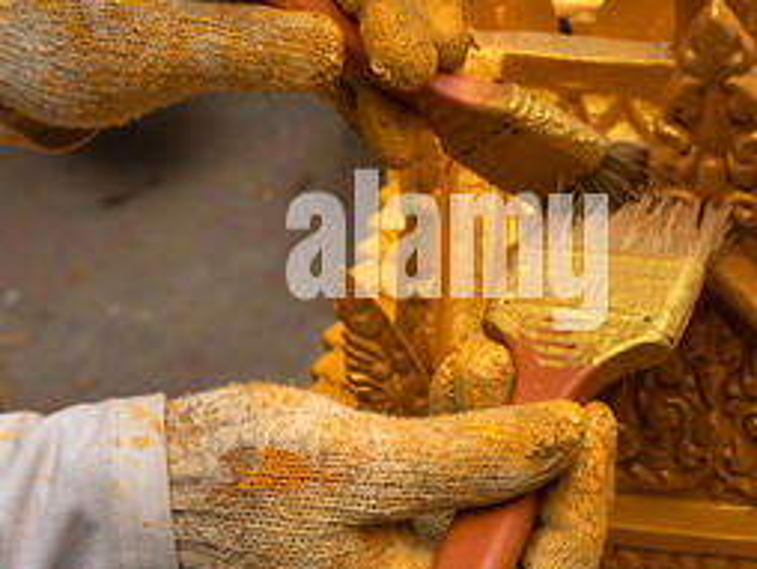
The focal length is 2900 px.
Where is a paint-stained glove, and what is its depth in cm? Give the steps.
Pixel: (377, 516)
Edges: (174, 510), (603, 516)
Size in pixels = √((603 - 174)² + (516 - 510)²) = 429 px
True size ≈ 12.6 cm
Depth = focal length × true size / size in pixels = 2900 × 12.6 / 429 = 85.2 cm
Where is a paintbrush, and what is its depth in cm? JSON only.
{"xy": [445, 102], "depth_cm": 88.7}
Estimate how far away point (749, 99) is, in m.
0.87
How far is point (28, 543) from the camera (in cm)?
86.6
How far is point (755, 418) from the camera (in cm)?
93.7
